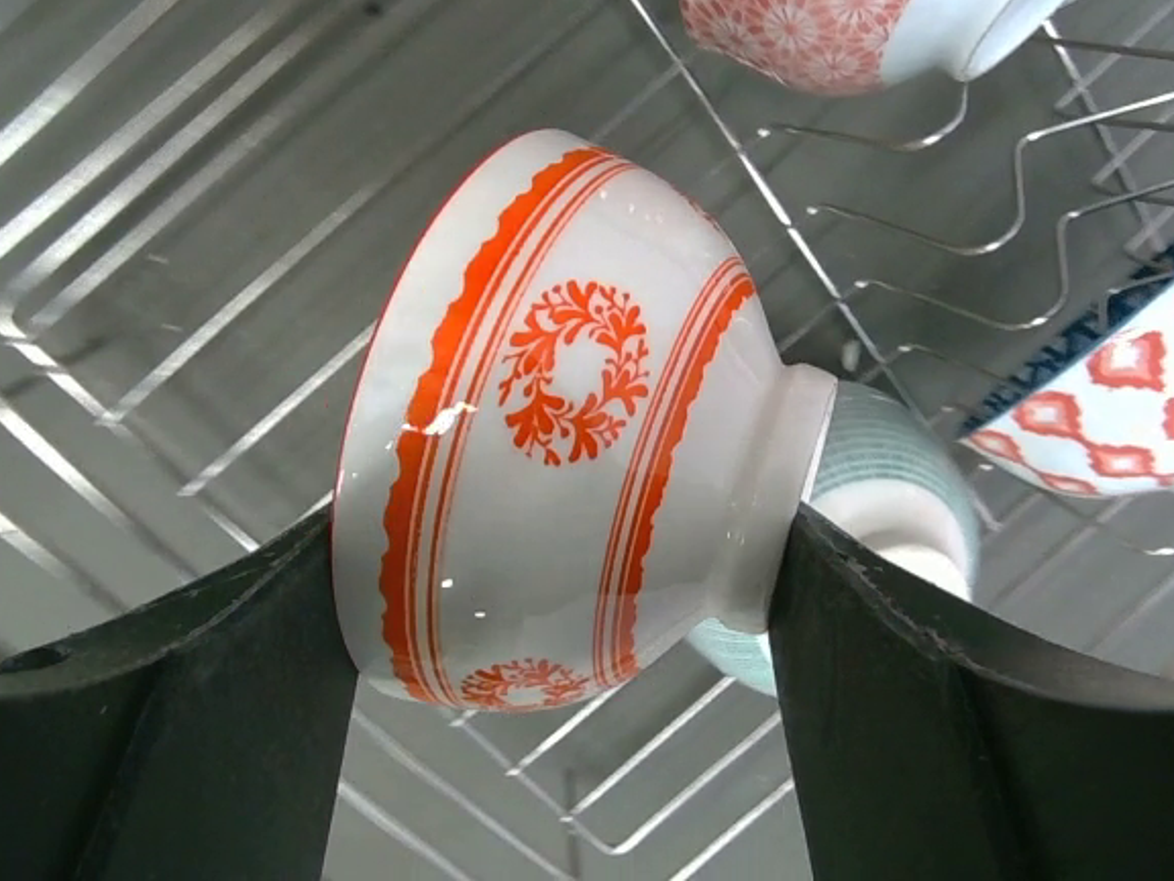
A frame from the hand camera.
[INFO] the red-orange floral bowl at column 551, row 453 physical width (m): 0.068
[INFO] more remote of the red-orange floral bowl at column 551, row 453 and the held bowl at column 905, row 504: held bowl
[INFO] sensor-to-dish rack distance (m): 0.247
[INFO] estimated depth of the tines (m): 0.295
